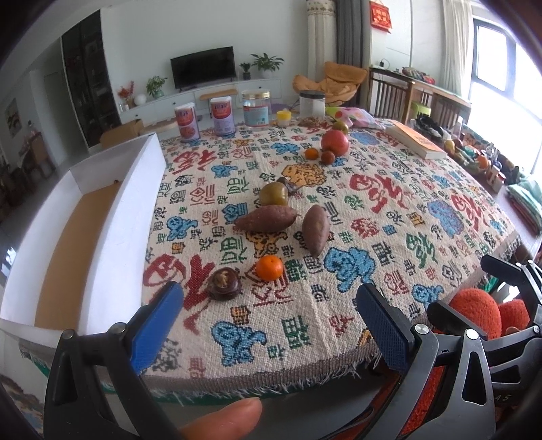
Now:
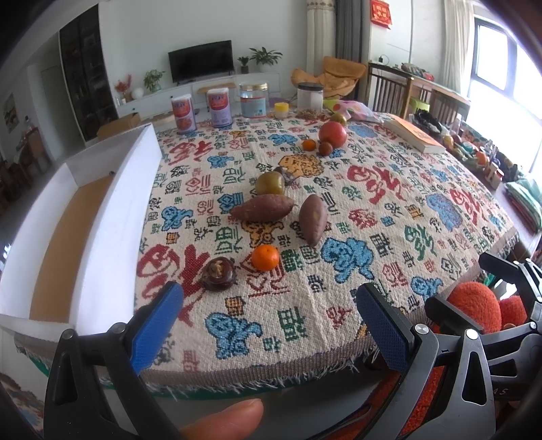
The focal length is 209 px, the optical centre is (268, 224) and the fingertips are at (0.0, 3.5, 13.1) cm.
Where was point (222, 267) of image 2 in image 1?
[228, 277]
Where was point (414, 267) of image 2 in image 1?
[415, 275]
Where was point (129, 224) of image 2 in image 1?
[135, 234]
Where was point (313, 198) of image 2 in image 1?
[316, 209]
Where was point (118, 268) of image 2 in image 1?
[125, 277]
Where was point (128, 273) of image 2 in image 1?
[135, 283]
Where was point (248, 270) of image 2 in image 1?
[253, 280]
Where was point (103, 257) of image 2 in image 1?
[111, 268]
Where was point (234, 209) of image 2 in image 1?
[238, 220]
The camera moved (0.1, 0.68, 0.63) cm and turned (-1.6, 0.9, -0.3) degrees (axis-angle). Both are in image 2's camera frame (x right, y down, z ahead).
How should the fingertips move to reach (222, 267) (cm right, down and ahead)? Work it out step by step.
Match in image 1: (228, 277)
Lens distortion: small
Corrected for the turn = (228, 277) rotated by (1.6, -0.9, 0.3) degrees = (225, 271)
Shift in y = 271 − 267 = 4 px, too small to triangulate
Depth by eye ≈ 23.7 cm
Right of the camera ≈ -5.3 cm
Down from the camera ≈ 5.1 cm
From the fingertips = (right, down, depth) − fingertips = (-5.3, 5.1, 23.7) − (0.0, 3.5, 13.1) = (-5.3, 1.6, 10.6) cm
Between the fingers? no
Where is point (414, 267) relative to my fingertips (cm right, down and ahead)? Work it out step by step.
Match in image 1: (415, 275)
Lens distortion: too large to triangulate
Depth by eye ≈ 24.1 cm
Right of the camera ≈ 20.8 cm
Down from the camera ≈ 6.2 cm
From the fingertips = (right, down, depth) − fingertips = (20.8, 6.2, 24.1) − (0.0, 3.5, 13.1) = (20.8, 2.7, 11.0) cm
Between the fingers? no
